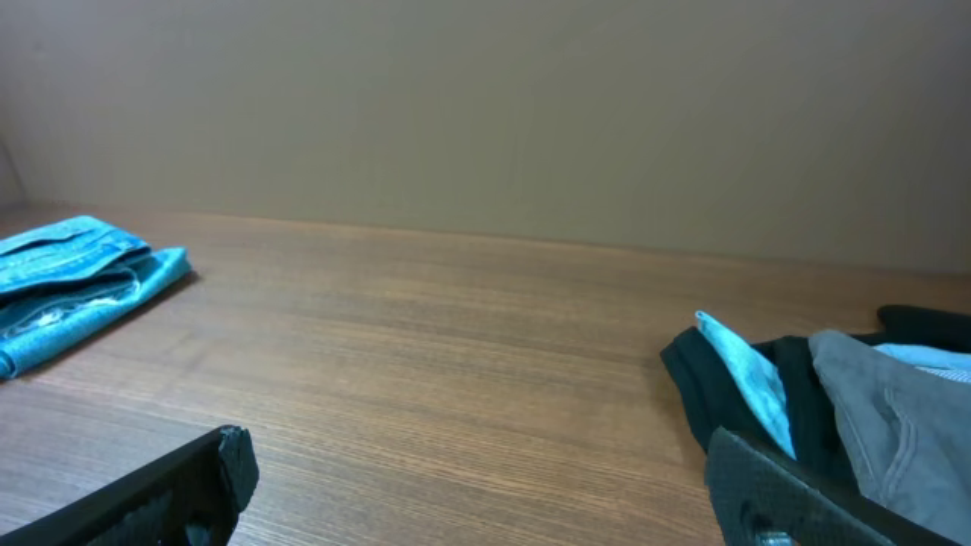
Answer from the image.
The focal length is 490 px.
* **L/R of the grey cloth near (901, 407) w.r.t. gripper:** Right.
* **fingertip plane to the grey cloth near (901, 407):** 18.2 centimeters.
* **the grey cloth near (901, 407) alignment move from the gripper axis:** Right: 27.2 centimeters; down: 14.1 centimeters.
